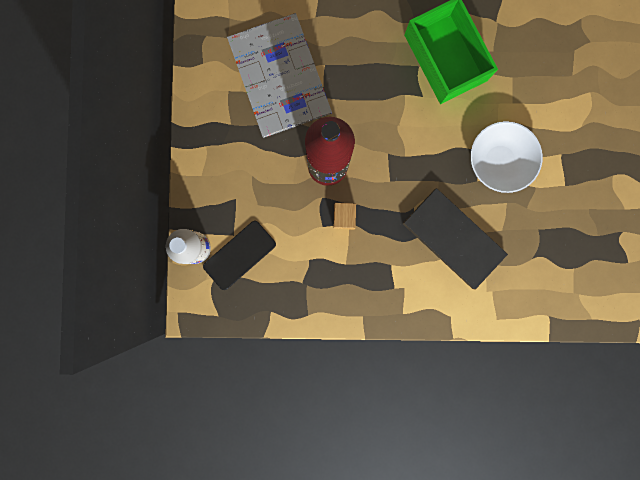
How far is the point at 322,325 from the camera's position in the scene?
3.813 feet

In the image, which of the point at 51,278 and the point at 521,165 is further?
the point at 51,278

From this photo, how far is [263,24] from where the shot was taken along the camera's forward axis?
1.18 m

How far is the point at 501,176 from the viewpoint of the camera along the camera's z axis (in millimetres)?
1173

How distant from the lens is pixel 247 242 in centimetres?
116.2

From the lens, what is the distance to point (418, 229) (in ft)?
3.76

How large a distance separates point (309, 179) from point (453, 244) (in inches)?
13.37

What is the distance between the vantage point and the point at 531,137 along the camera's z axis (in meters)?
1.14

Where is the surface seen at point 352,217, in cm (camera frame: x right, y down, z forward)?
(6.8, -4.7, 113.1)

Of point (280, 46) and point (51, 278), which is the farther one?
point (51, 278)

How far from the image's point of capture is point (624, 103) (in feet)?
3.89

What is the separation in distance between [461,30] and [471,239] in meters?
0.46

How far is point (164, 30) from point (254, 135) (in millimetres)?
351

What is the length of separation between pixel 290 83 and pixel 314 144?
31.7 cm

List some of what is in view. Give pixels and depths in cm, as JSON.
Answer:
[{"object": "bottle", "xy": [329, 150], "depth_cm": 90.8}, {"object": "book", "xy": [279, 75], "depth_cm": 117.5}]

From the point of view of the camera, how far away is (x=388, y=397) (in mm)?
1760

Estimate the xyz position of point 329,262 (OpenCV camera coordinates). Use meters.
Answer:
(0.021, 0.049, 1.169)
